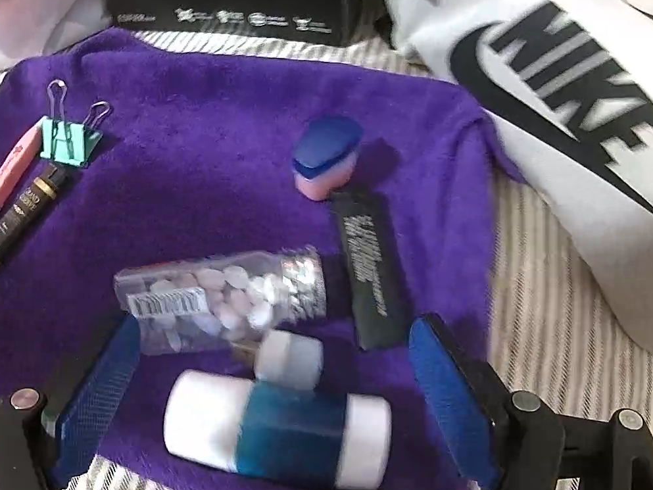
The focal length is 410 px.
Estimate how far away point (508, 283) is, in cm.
17.5
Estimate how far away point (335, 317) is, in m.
0.172
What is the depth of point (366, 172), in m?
0.207
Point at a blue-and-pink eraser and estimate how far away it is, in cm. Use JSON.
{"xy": [327, 149], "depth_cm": 17.9}
